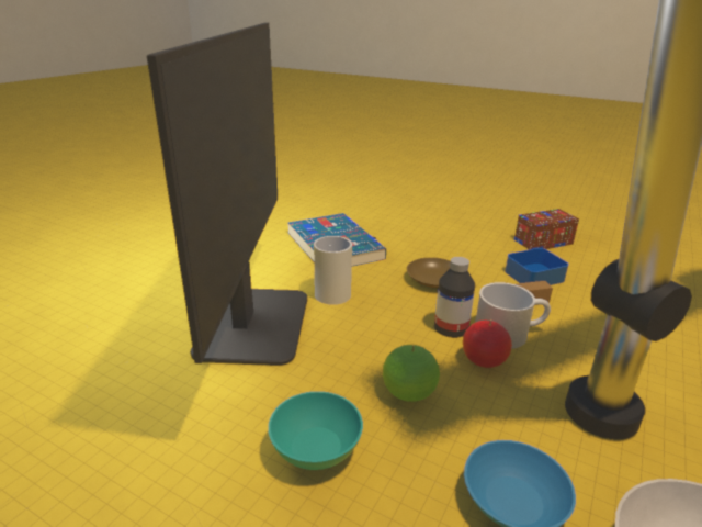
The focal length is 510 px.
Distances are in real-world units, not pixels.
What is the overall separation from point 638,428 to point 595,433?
0.199ft

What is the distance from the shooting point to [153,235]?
122.2 cm

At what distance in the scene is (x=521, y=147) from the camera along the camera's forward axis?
1.989m

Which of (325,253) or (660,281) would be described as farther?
(325,253)

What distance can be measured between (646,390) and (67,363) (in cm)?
88.9

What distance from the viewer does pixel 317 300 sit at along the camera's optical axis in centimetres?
97.8

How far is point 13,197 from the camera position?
1.428m

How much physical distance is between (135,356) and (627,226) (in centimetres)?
72.6

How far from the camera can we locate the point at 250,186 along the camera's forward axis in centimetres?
81.9

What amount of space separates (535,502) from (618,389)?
0.189 m

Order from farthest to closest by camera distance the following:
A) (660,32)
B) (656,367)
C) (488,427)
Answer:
(656,367) → (488,427) → (660,32)

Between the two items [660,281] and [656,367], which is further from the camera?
[656,367]

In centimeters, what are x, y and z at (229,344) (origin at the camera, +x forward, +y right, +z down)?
(83.6, -19.8, 13.2)

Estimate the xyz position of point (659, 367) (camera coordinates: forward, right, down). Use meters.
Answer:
(0.820, 0.494, 0.166)

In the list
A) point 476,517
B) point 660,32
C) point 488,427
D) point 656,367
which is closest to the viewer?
point 660,32

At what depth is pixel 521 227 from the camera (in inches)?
47.25

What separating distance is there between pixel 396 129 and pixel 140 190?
3.781 feet

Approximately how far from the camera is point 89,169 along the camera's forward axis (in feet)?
5.429

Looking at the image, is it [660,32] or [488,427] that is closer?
[660,32]

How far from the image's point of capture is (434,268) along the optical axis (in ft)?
3.566

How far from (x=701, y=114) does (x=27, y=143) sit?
2127mm

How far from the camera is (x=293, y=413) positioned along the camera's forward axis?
683 mm

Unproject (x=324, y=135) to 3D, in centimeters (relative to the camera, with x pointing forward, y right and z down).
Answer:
(210.0, -11.0, -52.4)
